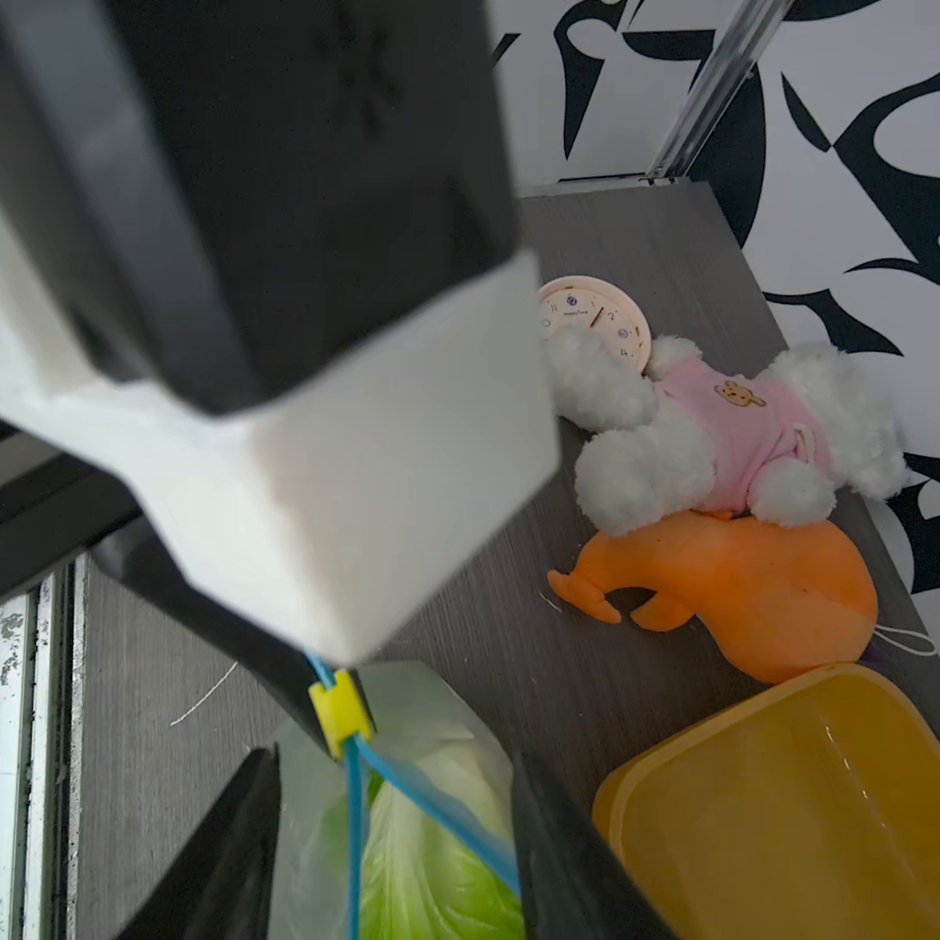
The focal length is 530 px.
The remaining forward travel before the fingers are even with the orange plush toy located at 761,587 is 23.8 centimetres.
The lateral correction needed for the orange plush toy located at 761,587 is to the right.
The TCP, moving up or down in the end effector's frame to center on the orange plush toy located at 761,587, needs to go 14.4 centimetres down.
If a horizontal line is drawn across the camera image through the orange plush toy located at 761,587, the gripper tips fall below it.
